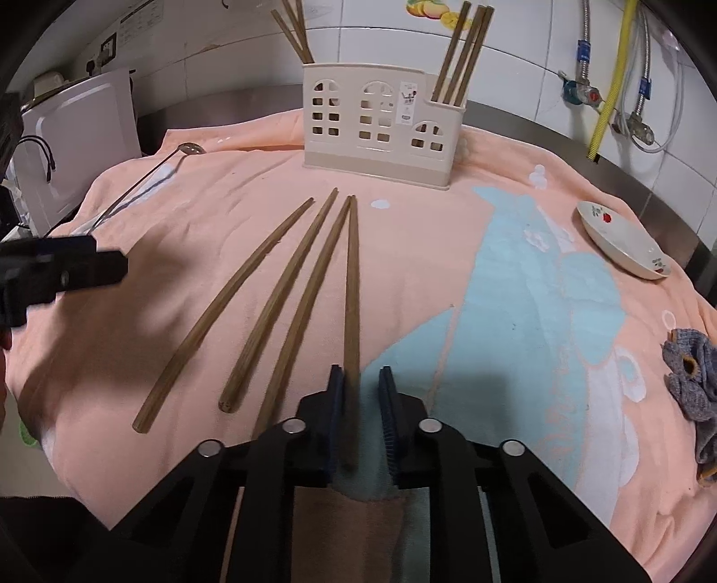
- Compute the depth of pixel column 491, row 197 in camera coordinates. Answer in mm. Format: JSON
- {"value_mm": 310}
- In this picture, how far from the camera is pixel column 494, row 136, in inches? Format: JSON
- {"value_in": 12.8}
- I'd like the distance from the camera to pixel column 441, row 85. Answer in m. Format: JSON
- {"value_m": 0.209}
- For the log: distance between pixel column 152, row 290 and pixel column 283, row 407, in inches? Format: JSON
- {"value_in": 5.4}
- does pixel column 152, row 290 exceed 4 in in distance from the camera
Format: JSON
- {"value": true}
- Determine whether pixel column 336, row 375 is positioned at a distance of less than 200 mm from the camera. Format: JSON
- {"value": true}
